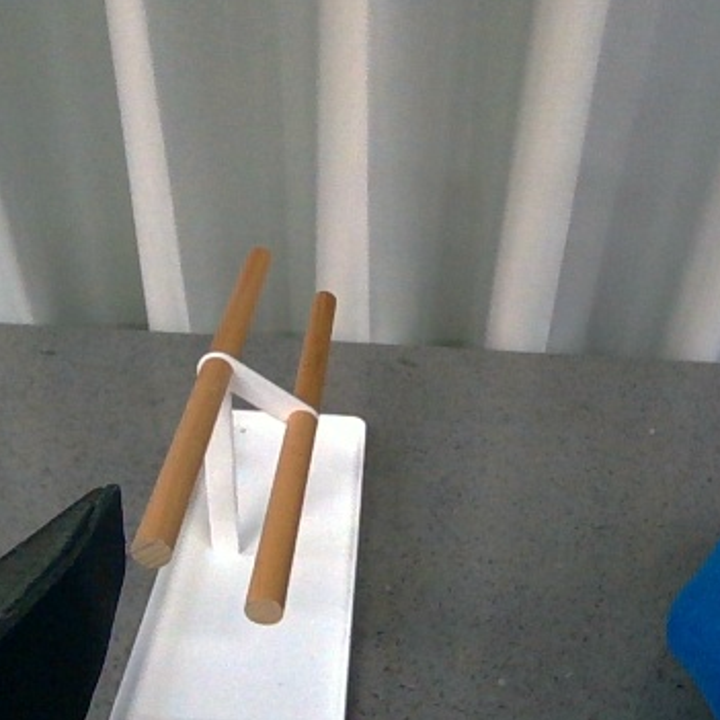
remaining gripper advance to the white tray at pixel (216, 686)? I need it in cm. 18.9
What left-right shift would put the TCP in line with the white tray? I need it in cm. Positive means right. -8.8
What vertical offset, in the gripper frame, lies between the white tray and the gripper's approach axis? I need it in cm. Positive means up. -27.5
